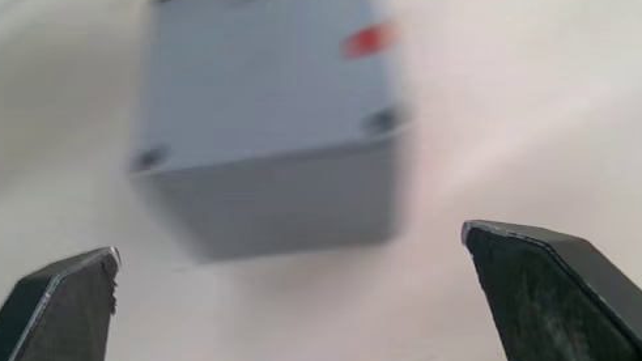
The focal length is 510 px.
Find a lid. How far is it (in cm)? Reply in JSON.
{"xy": [262, 62], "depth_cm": 13.8}
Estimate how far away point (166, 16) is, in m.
0.155
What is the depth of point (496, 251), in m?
0.092
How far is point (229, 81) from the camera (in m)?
0.136
